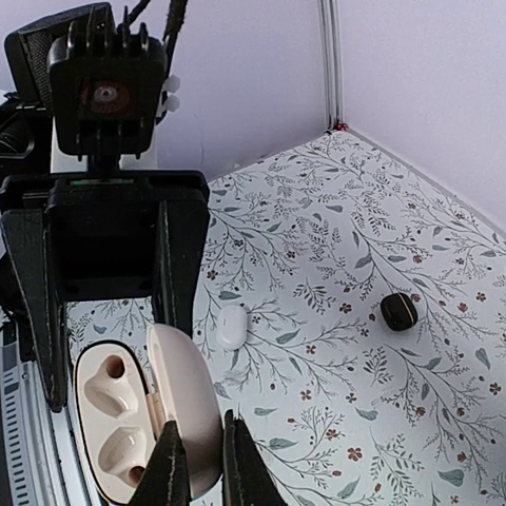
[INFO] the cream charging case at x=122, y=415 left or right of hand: left
